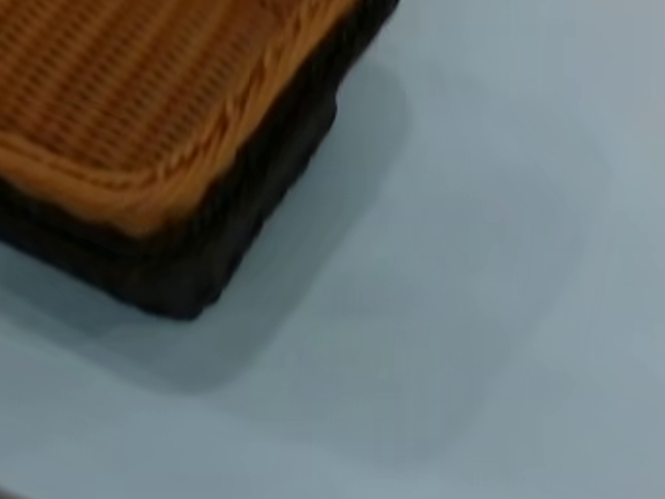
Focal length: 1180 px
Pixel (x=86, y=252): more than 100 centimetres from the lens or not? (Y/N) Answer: N.
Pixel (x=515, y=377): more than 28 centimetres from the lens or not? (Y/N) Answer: Y.
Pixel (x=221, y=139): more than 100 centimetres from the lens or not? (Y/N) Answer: N.
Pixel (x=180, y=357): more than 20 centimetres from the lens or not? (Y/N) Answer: Y.
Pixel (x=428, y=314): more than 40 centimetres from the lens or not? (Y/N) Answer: Y.
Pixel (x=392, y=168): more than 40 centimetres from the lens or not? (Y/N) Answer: Y.
